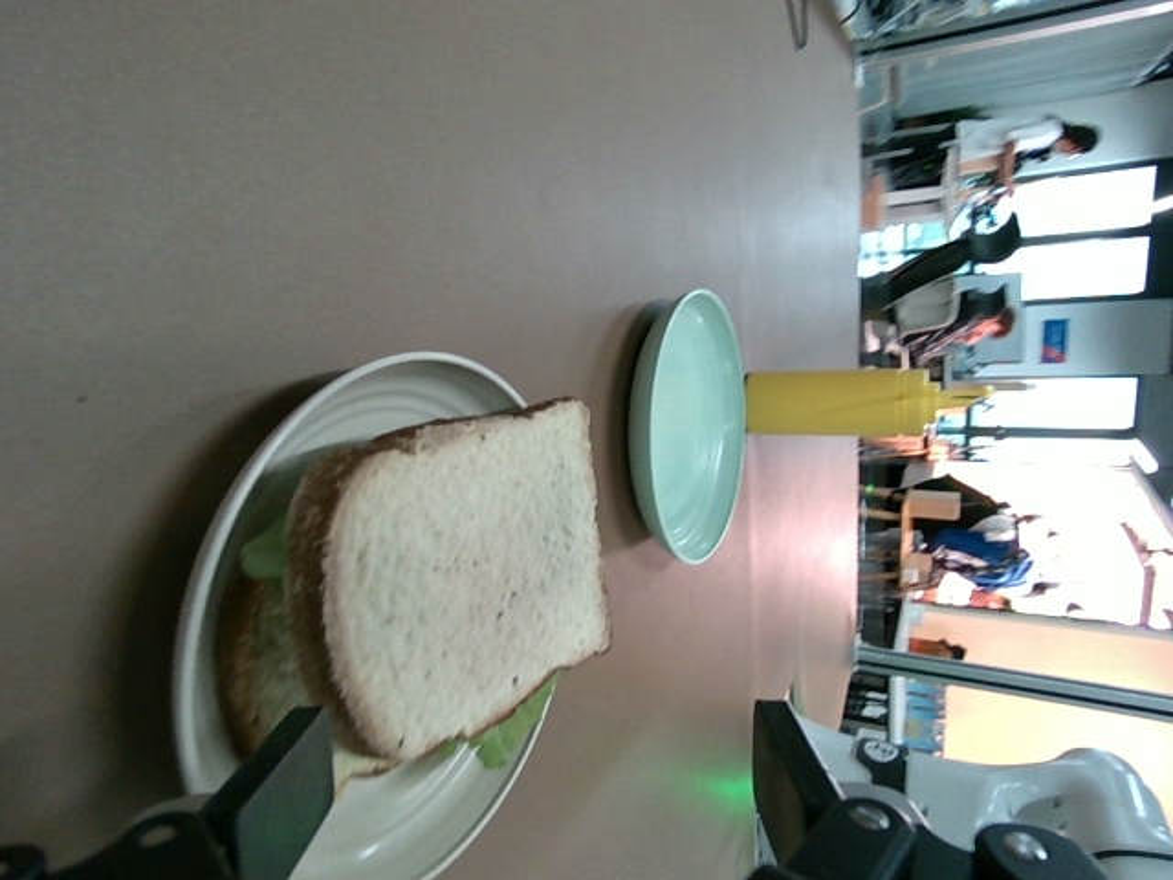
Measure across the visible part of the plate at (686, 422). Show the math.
Physical size ≈ 19.6 cm
Edges: (687, 296), (687, 561)
Apparent size = 561 - 296 = 265 px
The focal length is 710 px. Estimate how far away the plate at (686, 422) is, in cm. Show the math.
Depth = focal length * physical size / apparent size = 710 * 19.6 / 265 = 52.5 cm
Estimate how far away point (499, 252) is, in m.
0.34
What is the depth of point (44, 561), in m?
0.18
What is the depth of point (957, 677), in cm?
147.7
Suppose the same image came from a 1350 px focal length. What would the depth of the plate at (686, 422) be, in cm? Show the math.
Depth = focal length * physical size / apparent size = 1350 * 19.6 / 265 = 99.8 cm
